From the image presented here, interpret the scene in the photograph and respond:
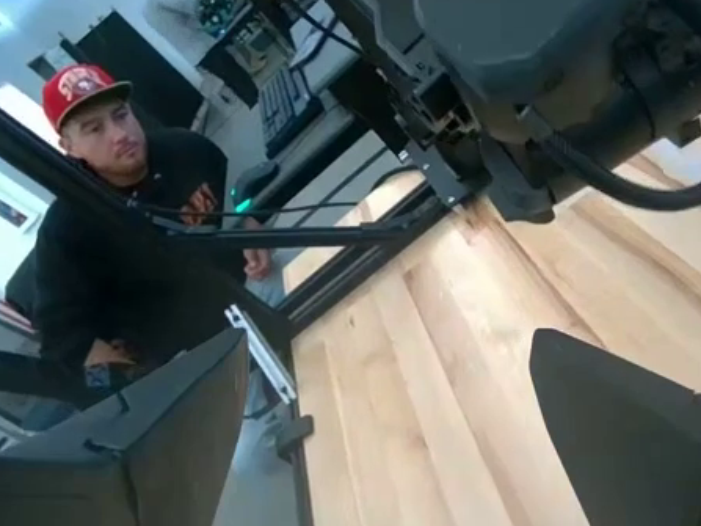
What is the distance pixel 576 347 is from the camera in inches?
3.70

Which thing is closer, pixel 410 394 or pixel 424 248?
pixel 410 394

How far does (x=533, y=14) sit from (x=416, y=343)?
1.499ft

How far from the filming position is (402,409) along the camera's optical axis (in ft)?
1.746

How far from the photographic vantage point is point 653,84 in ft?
0.655

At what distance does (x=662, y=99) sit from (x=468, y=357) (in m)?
0.352

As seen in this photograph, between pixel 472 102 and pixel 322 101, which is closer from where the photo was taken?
pixel 472 102

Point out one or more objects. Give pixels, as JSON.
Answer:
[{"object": "person", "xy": [115, 247]}]

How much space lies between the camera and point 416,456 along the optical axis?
48.6 centimetres

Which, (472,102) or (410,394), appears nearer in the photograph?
(472,102)

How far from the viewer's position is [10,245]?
396.4 centimetres

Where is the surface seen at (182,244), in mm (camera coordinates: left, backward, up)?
(210, -634, 24)

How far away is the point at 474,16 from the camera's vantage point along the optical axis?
6.22 inches

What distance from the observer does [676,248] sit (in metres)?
0.434

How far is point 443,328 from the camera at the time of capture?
560 millimetres

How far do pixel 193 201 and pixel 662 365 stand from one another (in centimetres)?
105.3

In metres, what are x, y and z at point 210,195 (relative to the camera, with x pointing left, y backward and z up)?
(0.340, -1.231, 0.164)

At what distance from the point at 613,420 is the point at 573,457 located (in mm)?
16
